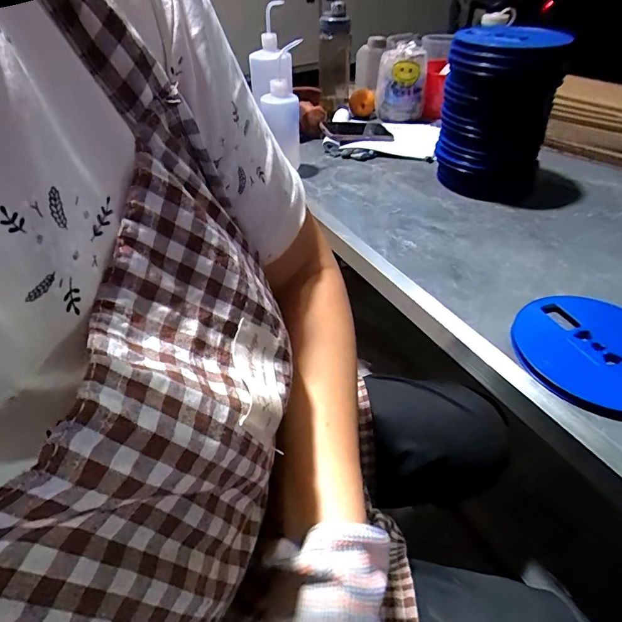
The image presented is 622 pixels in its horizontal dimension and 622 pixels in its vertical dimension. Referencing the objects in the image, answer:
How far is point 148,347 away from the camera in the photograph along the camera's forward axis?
0.581 feet

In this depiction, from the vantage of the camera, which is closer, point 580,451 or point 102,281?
point 102,281

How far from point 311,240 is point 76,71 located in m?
0.186

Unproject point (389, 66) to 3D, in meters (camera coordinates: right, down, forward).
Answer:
(0.199, -0.617, 1.051)

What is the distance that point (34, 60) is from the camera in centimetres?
14.9

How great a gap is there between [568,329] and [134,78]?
52.7cm

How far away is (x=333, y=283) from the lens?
0.322 metres

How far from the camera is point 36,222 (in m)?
0.151

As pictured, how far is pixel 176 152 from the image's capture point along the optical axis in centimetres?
19.9

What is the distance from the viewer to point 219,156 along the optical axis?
0.747 feet

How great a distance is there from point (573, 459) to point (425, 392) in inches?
6.20

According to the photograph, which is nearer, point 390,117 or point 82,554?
point 82,554

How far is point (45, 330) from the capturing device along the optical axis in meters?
0.155

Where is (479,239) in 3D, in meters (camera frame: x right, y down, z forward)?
(0.264, -0.113, 0.655)

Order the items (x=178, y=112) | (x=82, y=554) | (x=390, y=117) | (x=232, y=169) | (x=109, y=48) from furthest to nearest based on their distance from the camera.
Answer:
(x=390, y=117)
(x=232, y=169)
(x=178, y=112)
(x=109, y=48)
(x=82, y=554)

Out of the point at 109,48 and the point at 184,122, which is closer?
the point at 109,48

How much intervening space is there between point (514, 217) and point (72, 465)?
30.29 inches

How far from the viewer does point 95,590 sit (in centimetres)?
14.4

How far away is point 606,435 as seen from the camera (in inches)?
15.74

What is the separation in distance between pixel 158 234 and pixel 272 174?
107 mm

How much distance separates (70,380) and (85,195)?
7.2cm

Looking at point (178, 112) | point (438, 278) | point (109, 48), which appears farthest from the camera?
point (438, 278)

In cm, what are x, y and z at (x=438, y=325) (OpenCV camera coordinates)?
(16.4, 1.9, 53.5)
